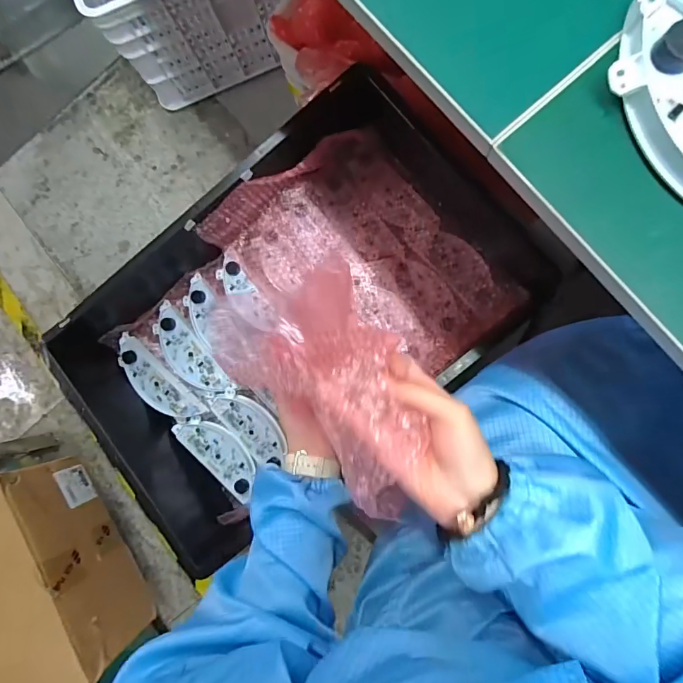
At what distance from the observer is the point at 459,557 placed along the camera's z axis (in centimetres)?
30.8

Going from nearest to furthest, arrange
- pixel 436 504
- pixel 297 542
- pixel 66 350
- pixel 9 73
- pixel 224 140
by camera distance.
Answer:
1. pixel 436 504
2. pixel 297 542
3. pixel 66 350
4. pixel 224 140
5. pixel 9 73

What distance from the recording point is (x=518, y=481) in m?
0.299

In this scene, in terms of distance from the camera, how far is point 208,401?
0.702 meters

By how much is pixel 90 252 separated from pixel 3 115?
0.535m

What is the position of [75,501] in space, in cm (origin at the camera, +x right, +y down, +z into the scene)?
(-52.0, 31.2, 83.4)

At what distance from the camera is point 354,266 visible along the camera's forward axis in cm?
66.8

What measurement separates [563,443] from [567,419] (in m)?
0.022

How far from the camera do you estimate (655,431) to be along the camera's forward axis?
40.2 centimetres

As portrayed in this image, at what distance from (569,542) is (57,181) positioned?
1.381m

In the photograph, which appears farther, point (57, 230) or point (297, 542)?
point (57, 230)

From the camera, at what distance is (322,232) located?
0.685 m

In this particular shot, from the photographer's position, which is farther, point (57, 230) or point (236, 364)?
point (57, 230)

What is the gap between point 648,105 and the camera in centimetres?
22.2

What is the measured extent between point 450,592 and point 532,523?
5.12 inches

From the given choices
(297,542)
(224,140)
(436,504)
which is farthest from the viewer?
(224,140)

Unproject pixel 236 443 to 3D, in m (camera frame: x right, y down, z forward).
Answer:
(-0.171, 0.165, 0.696)

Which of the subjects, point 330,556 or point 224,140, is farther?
point 224,140

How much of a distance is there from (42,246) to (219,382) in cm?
82.8

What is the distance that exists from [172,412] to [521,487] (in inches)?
22.60

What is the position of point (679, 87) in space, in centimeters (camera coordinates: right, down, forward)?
(17.3, -13.0, 22.3)

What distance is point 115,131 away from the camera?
114.4 centimetres

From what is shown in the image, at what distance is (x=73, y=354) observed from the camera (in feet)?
2.095
